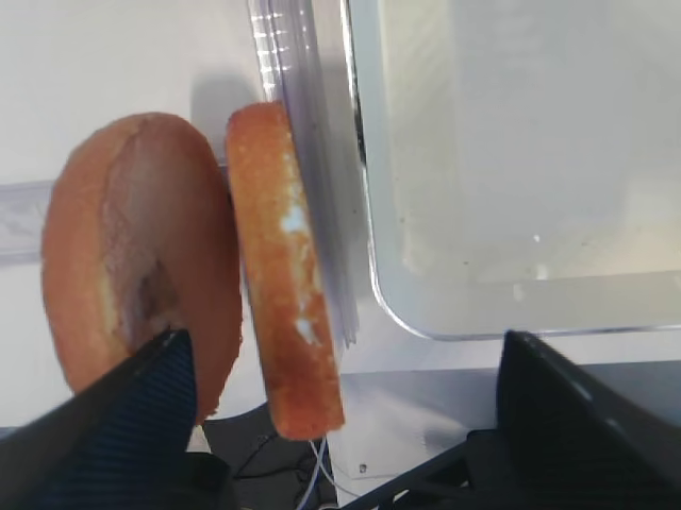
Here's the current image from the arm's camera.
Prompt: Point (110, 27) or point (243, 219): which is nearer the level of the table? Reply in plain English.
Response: Point (110, 27) is lower.

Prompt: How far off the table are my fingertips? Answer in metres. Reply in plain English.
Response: The tips are 0.092 metres up.

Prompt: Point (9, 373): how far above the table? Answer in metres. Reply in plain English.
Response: Its height is 0.000 metres.

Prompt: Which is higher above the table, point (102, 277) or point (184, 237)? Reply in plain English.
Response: Point (102, 277) is higher.

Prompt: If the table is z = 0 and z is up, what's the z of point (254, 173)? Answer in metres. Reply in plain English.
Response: Its height is 0.080 metres.

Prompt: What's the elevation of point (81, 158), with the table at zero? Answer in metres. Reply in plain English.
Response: It's 0.073 metres up.

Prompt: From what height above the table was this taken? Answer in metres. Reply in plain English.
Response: The camera is at 0.191 metres.

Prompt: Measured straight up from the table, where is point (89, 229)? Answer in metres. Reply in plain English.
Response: Its height is 0.089 metres.

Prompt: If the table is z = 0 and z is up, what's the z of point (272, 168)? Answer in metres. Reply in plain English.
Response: Its height is 0.079 metres.

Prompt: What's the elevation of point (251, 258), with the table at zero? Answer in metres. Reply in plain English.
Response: It's 0.092 metres up.

